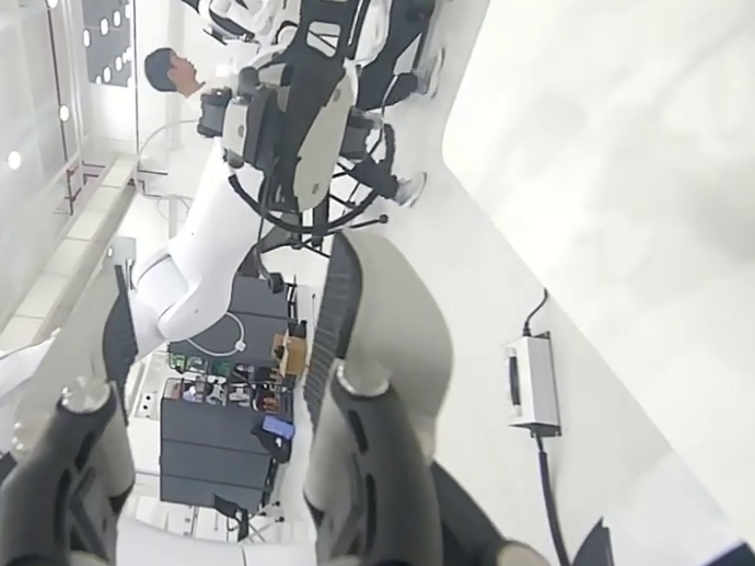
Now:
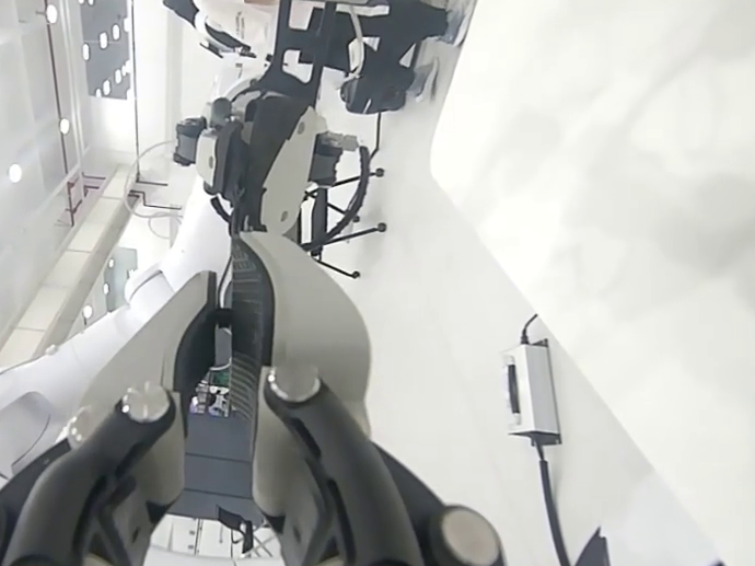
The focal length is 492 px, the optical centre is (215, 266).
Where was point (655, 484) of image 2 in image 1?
[660, 475]
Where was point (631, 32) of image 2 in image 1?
[663, 11]
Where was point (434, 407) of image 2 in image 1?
hidden
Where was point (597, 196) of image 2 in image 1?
[623, 180]
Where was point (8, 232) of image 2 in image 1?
[7, 220]
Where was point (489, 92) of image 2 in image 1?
[507, 77]
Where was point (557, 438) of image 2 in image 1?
[557, 430]
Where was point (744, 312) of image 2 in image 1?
out of view
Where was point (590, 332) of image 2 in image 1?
[612, 318]
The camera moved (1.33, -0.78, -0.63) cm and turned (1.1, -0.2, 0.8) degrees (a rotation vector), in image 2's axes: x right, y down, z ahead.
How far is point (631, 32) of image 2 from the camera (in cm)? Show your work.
In image 1: (663, 11)
Lens distortion: small
Without the rotation = (663, 11) rotated by (-1.1, 0.2, -0.8) degrees = (658, 16)
Disparity in x = 658 - 631 = 27 px
Pixels from centre = 658 - 215 = 443 px
Depth = (focal length × move right - pixels from centre × move ahead) / disparity = (492 × 1.33 - 443 × (-0.63)) / 27 = (654.36 - (-279.09)) / 27 = 933.45 / 27 = 34.6 cm
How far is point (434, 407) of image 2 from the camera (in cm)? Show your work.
In image 1: hidden, so can't triangulate
Estimated depth ≈ 207.3 cm
